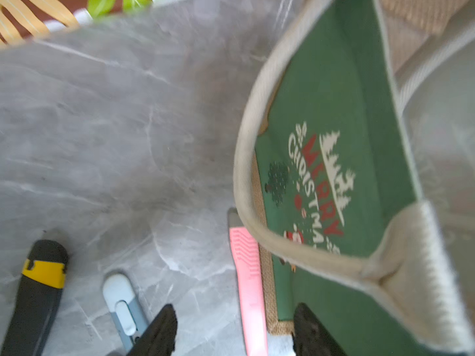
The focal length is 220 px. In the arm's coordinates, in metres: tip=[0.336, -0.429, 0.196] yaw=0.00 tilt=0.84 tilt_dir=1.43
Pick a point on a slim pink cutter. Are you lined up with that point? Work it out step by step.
Slim pink cutter: at (249, 298)
Where the gripper would land, going straight down: (210, 294)
Error right in the image ≈ 0.044 m
Error up in the image ≈ -0.003 m
Image right, in the arm's axes = (cos(yaw), sin(yaw)) = (cos(0.00), sin(0.00)) = (1.000, 0.000)
Image up, in the arm's axes = (-sin(yaw), cos(yaw)) = (0.000, 1.000)
Move = error right × image right + error up × image up = 0.044 × (1.000, 0.000) + (-0.003) × (0.000, 1.000) = (0.044, -0.003) m
Target = tip + move = (0.336, -0.429) + (0.044, -0.003) = (0.380, -0.432) m
Distance to move = √(0.044² + (-0.003)²) = 0.044 m
Lined up (within 0.02 m)? 0.044 ≥ 0.02, so no
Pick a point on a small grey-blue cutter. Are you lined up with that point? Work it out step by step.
Small grey-blue cutter: at (123, 304)
Where the gripper would land, going straight down: (210, 294)
Error right in the image ≈ -0.093 m
Error up in the image ≈ -0.007 m
Image right, in the arm's axes = (cos(yaw), sin(yaw)) = (cos(0.00), sin(0.00)) = (1.000, 0.000)
Image up, in the arm's axes = (-sin(yaw), cos(yaw)) = (0.000, 1.000)
Move = error right × image right + error up × image up = -0.093 × (1.000, 0.000) + (-0.007) × (0.000, 1.000) = (-0.093, -0.007) m
Target = tip + move = (0.336, -0.429) + (-0.093, -0.007) = (0.243, -0.436) m
Distance to move = √((-0.093)² + (-0.007)²) = 0.093 m
Lined up (within 0.02 m)? 0.093 ≥ 0.02, so no
